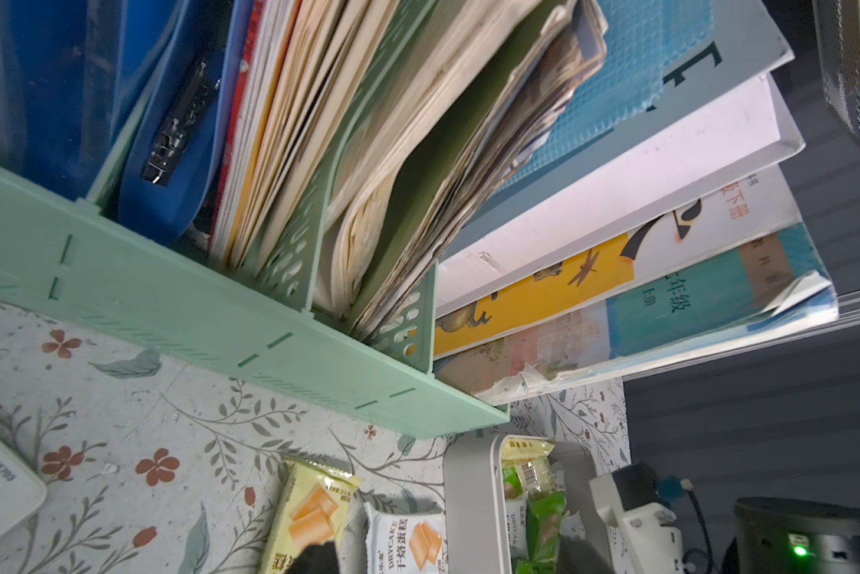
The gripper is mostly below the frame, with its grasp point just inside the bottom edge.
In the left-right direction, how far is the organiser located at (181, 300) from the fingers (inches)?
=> Roughly 4.3 inches left.
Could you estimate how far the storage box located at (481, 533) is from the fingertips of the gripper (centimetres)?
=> Something like 22.9 centimetres.
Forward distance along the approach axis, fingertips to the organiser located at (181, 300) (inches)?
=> About 3.6 inches, forward only.
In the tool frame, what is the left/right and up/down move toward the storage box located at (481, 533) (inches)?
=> Move the gripper 1.2 inches right and 6.9 inches down.
